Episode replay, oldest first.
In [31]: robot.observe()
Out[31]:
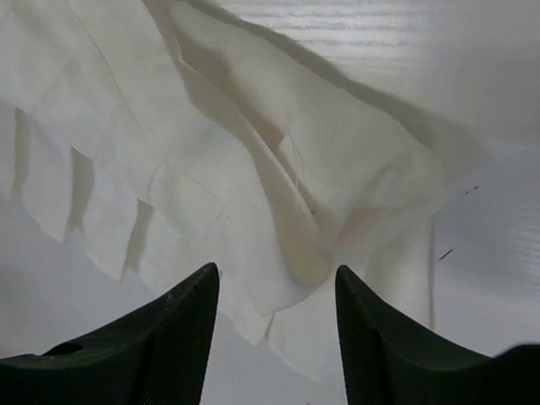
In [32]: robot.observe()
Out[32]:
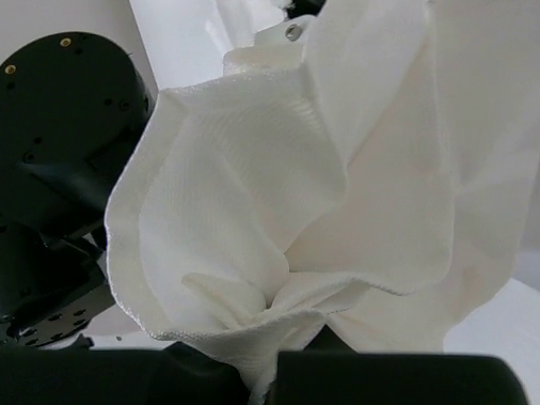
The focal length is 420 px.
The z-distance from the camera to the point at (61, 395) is 3.2 cm.
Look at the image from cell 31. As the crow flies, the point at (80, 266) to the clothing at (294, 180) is 25.4 cm.
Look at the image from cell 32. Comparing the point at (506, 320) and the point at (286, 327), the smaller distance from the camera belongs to the point at (286, 327).
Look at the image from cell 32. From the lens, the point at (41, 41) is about 16.7 cm away.
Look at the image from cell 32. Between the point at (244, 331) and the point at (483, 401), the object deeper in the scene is the point at (244, 331).
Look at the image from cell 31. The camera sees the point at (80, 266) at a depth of 35.7 cm.
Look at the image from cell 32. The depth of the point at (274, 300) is 10.8 cm.
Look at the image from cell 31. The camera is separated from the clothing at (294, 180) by 17.8 cm.
